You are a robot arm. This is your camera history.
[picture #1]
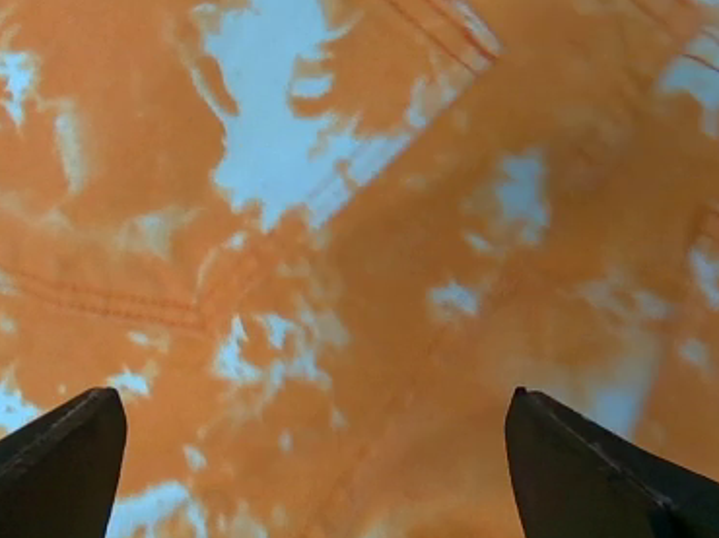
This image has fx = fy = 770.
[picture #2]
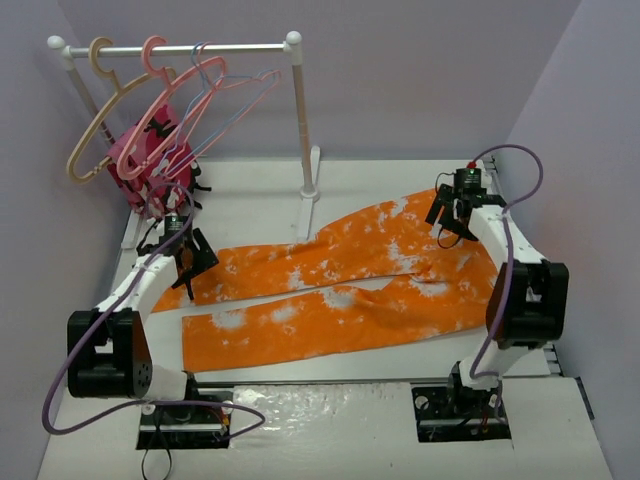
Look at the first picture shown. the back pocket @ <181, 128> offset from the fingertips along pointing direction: 106 mm
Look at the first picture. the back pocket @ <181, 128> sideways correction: 39 mm to the left
